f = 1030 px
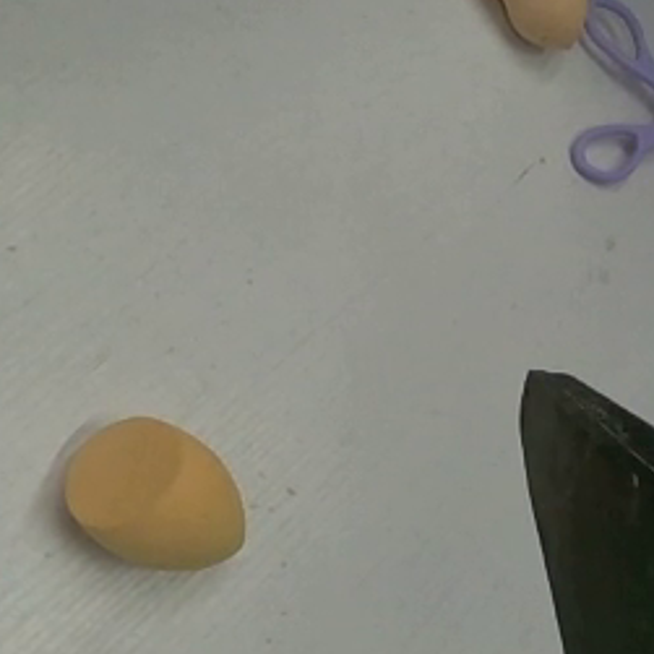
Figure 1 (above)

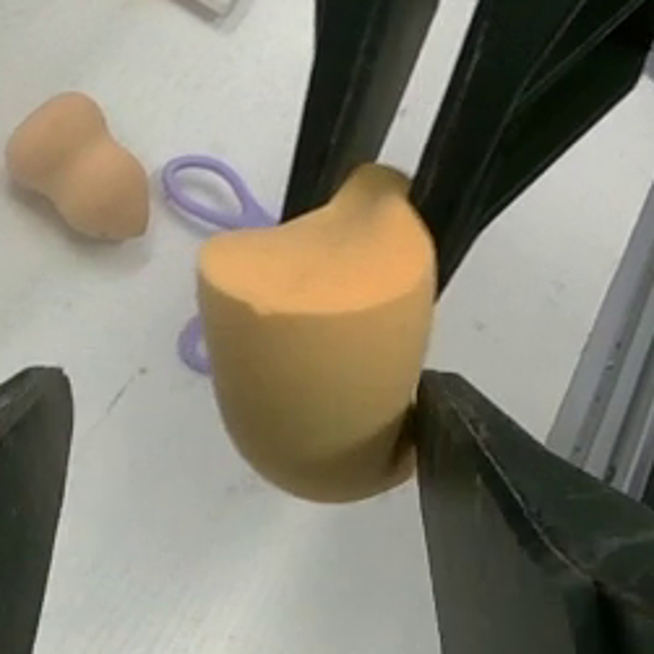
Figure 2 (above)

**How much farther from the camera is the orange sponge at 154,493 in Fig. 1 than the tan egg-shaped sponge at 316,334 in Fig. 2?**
15.6cm

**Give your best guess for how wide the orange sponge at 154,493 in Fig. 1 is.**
5.1cm

